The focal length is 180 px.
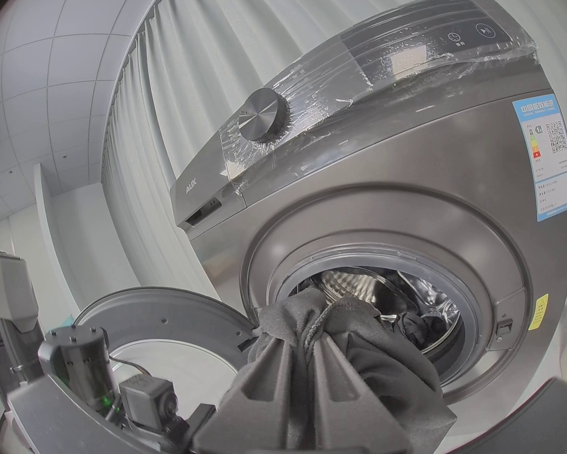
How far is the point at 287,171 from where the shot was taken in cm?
19.4

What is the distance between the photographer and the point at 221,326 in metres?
0.283

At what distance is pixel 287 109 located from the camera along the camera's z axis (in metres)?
0.168

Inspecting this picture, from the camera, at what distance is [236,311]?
0.318m

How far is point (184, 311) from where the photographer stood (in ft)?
0.864

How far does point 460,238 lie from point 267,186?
21.4cm

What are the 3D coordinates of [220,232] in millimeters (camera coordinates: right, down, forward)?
(-103, 8, 295)

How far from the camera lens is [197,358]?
257 millimetres

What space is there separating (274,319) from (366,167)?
0.145 meters

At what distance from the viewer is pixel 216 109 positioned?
77.2cm

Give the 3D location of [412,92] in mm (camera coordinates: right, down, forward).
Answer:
(101, -111, 107)

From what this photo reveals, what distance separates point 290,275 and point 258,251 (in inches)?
2.35

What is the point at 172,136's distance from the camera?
0.956m

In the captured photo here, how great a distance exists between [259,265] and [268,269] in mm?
17

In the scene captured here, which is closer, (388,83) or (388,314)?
(388,83)

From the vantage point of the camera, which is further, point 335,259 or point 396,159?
point 335,259

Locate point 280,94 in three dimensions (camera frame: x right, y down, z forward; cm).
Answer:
(-0.5, -14.0, 17.0)

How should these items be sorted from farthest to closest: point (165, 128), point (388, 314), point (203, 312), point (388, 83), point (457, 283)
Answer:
1. point (165, 128)
2. point (388, 314)
3. point (203, 312)
4. point (457, 283)
5. point (388, 83)

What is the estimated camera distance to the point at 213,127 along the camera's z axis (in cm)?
77.2

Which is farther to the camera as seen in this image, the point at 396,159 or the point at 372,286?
the point at 372,286

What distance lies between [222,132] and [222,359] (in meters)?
0.369

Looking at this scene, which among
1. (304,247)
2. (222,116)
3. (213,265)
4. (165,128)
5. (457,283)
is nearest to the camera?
(457,283)

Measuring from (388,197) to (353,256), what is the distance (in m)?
0.074
